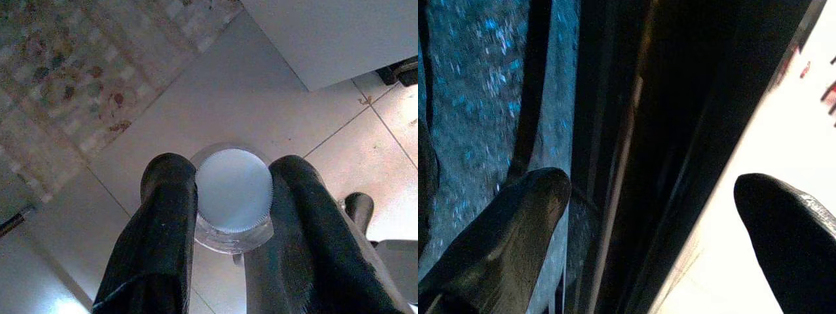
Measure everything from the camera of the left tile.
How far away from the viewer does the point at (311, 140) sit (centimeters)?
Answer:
61 cm
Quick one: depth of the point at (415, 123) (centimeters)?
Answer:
59 cm
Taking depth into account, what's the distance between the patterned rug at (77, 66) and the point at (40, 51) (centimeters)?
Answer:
8 cm
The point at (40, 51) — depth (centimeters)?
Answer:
61 cm
